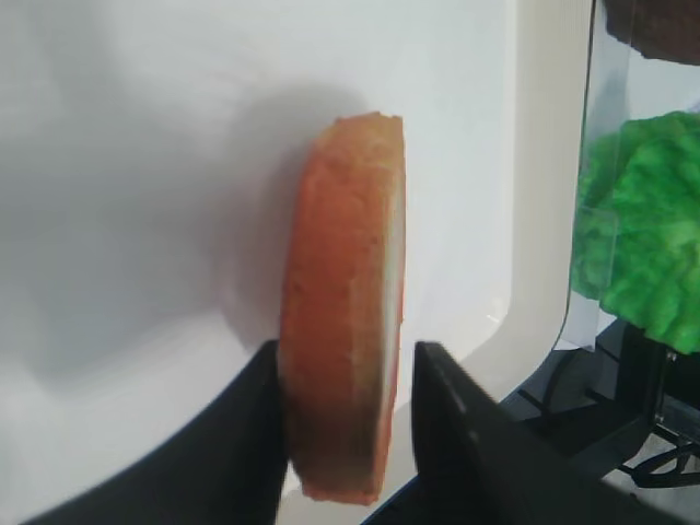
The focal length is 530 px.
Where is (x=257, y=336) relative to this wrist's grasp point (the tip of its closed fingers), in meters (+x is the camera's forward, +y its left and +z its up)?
(0.048, 0.031, -0.003)

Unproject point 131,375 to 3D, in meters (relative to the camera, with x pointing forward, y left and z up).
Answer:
(0.147, 0.060, -0.038)

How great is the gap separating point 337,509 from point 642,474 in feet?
1.33

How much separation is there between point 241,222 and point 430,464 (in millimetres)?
83

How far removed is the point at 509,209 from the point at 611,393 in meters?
0.31

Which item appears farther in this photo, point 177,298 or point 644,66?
point 644,66

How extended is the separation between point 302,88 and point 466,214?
0.10 meters

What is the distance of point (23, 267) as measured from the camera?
121 mm

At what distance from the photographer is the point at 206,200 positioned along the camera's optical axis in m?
0.14

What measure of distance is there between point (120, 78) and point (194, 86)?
0.055 feet

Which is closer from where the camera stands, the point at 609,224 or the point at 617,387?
the point at 609,224

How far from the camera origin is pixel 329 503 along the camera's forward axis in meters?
0.20

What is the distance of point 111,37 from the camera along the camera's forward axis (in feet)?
0.38

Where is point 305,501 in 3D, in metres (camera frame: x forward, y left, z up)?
(0.204, 0.017, -0.100)

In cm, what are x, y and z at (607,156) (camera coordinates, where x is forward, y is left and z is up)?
(24.2, -11.5, 3.6)

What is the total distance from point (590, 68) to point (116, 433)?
0.19 meters

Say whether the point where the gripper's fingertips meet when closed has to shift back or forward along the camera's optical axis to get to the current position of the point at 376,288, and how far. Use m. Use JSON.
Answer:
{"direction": "back", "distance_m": 0.030}

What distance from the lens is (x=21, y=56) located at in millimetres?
107

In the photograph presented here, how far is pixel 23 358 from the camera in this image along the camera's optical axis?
128mm

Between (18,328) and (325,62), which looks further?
(325,62)

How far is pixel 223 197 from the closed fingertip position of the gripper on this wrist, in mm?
58

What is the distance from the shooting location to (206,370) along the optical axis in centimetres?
16.2

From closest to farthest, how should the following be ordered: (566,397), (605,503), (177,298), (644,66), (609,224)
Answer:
(605,503), (177,298), (609,224), (644,66), (566,397)

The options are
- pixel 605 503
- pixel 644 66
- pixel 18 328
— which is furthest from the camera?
pixel 644 66

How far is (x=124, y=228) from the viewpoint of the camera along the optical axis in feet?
0.43

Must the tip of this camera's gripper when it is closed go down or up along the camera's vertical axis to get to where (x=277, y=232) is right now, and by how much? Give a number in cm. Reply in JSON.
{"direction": "up", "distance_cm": 3.0}

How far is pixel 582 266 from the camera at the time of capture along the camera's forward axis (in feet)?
0.84
